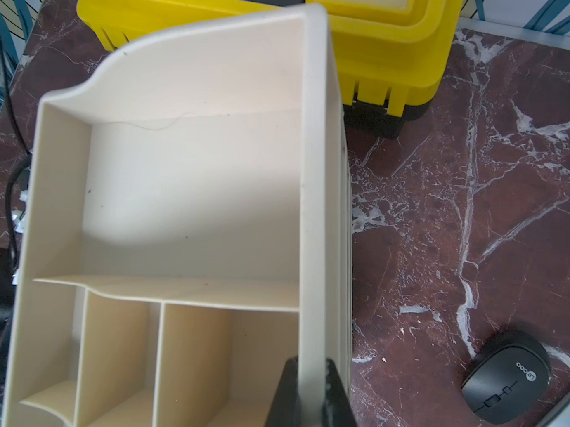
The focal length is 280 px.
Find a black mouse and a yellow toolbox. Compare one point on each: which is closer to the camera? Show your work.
Black mouse: at (508, 378), depth: about 29.3 cm
Yellow toolbox: at (393, 10), depth: about 19.9 cm
Depths: 19.9 < 29.3
Closer: yellow toolbox
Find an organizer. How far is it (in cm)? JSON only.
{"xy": [219, 149], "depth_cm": 15.4}
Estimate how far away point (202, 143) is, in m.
0.156
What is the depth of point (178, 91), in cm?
13.7
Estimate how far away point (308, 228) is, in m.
0.085
